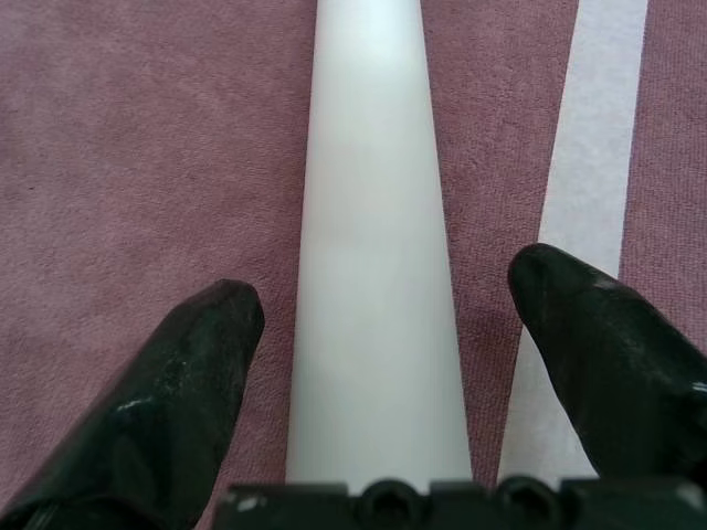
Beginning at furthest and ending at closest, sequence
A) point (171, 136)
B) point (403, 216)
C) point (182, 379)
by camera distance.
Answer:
point (171, 136) → point (403, 216) → point (182, 379)

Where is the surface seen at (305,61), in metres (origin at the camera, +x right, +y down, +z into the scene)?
(-0.019, -0.077, 0.174)

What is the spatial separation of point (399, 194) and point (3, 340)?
0.120 metres

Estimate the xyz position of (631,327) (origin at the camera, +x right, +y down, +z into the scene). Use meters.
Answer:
(0.041, 0.010, 0.066)

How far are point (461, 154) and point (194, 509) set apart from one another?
0.129 meters

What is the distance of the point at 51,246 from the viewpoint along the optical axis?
0.459 feet

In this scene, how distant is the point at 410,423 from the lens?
3.49 inches

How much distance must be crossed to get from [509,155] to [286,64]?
0.091m

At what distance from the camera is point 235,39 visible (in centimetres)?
18.0

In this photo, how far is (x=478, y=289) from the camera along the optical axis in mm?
131

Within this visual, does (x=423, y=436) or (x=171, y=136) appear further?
(x=171, y=136)

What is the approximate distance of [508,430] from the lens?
0.114 meters

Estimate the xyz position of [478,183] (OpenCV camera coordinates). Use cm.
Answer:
(4.1, -2.5, 14.8)

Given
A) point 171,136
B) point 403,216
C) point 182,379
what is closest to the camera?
point 182,379

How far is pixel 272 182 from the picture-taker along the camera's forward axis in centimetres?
14.9

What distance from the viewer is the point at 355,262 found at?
104 mm

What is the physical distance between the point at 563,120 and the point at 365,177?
0.091 meters

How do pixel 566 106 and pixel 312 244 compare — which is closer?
pixel 312 244

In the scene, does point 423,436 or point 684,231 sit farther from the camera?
point 684,231

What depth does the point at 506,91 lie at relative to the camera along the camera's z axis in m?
0.167

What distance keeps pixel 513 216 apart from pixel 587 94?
6.5cm

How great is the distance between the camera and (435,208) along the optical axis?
11.7 cm

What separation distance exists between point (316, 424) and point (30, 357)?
0.300 ft
